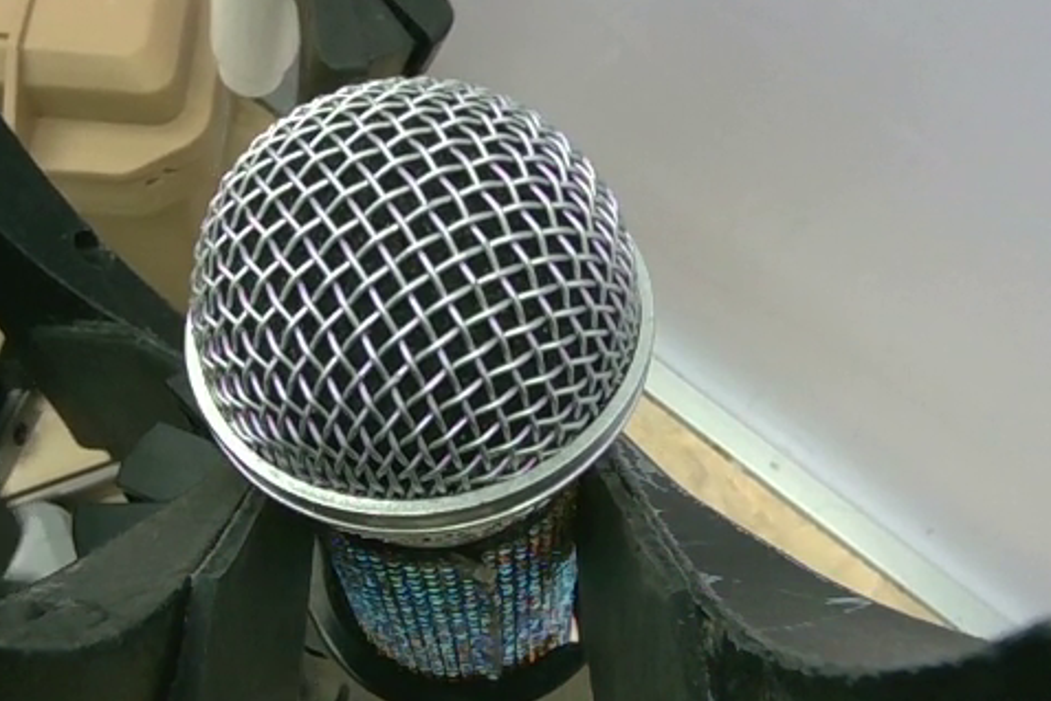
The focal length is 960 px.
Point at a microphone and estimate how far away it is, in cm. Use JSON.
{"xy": [418, 317], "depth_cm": 9.2}
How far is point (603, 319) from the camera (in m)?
0.10
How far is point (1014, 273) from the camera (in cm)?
36.4
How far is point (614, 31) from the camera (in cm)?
41.6
